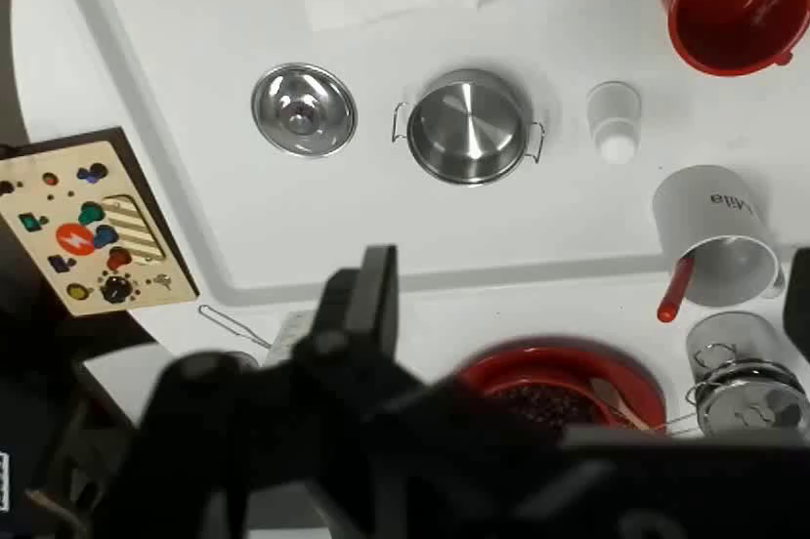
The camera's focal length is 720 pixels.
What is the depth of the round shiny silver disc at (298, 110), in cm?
63.6
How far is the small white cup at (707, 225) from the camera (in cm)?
60.2
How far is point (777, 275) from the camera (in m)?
0.57
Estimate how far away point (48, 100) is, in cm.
64.4
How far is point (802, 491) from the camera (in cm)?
8.9
